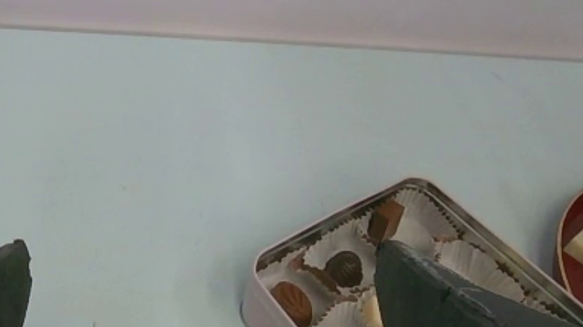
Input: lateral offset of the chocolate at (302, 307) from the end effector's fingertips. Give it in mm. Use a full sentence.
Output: The horizontal offset in the image from the tool tip to the chocolate at (302, 307) is 70 millimetres to the right.
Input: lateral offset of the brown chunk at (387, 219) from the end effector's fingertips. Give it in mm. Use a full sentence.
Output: The horizontal offset in the image from the tool tip to the brown chunk at (387, 219) is 143 millimetres to the right.
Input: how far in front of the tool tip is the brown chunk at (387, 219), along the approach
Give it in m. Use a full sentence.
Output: In the pointing direction, the distance still to close between the jaws and the brown chunk at (387, 219) is 0.194 metres.
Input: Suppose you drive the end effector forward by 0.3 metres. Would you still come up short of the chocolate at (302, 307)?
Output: No.
